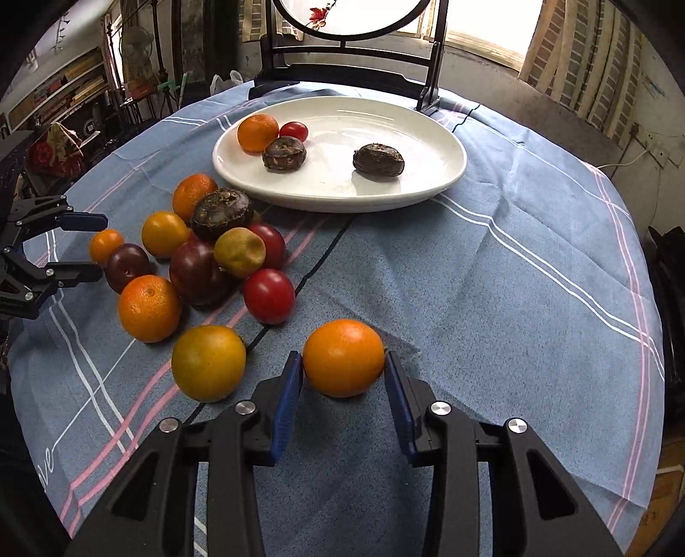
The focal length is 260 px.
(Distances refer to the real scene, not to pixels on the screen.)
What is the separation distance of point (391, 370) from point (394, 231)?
0.390 ft

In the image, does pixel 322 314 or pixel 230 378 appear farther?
pixel 322 314

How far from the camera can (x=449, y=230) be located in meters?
0.197

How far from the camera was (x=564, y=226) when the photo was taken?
0.222 metres

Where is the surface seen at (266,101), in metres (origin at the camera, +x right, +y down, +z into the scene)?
(-0.142, -0.345, 0.371)

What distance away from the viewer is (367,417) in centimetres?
12.1

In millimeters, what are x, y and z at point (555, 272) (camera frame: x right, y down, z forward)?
(190, -17, 182)

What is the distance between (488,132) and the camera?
0.351m

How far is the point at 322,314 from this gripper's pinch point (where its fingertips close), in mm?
37

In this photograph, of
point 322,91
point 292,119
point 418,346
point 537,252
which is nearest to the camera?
point 418,346

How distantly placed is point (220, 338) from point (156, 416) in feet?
0.226

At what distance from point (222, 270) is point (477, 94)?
1.123 m

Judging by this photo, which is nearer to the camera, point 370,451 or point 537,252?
point 370,451

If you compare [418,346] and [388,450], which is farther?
[418,346]

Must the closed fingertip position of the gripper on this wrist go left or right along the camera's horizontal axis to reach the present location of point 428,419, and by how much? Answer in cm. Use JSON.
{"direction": "right", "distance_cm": 2.6}

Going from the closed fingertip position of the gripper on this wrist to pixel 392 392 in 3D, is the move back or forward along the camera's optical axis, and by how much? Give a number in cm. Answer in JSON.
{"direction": "back", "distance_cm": 3.0}

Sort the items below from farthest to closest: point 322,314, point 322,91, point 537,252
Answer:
point 322,91
point 537,252
point 322,314

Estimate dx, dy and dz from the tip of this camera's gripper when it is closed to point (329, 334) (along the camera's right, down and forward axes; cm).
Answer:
(-0.8, -1.7, -1.4)

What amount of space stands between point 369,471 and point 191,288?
135mm

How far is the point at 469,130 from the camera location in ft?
1.119

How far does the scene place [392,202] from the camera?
6.58 inches

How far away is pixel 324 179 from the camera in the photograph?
21.9 cm

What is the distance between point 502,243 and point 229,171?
24.7cm

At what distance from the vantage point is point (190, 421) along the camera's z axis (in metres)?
0.112

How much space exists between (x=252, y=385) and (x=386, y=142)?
0.282m

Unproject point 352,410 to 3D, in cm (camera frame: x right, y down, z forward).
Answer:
(0.4, 6.0, 12.3)

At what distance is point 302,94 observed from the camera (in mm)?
371
